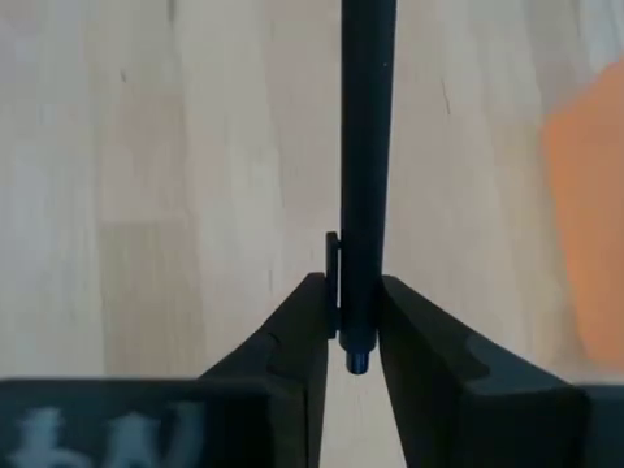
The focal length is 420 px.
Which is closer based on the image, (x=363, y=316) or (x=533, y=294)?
(x=363, y=316)

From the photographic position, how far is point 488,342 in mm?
73

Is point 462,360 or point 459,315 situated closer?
point 462,360

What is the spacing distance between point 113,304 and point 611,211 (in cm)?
26.9

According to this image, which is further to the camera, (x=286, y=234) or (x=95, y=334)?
(x=286, y=234)

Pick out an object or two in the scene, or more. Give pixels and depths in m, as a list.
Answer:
- slim black pen (368,156): 0.088 m

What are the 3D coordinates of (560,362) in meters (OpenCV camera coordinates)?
(0.152, 0.078, 0.259)

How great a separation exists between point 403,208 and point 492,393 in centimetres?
19.8

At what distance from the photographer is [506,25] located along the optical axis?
0.29m

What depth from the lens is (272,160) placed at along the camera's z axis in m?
0.23

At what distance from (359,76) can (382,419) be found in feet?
0.64

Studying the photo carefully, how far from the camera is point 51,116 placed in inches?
8.23

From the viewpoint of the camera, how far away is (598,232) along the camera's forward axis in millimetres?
247

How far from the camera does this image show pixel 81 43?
0.22 metres

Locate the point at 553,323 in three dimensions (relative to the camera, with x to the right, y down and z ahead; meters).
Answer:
(0.149, 0.055, 0.262)

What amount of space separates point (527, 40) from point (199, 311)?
0.28m

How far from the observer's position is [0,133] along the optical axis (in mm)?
202

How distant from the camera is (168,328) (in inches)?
8.11
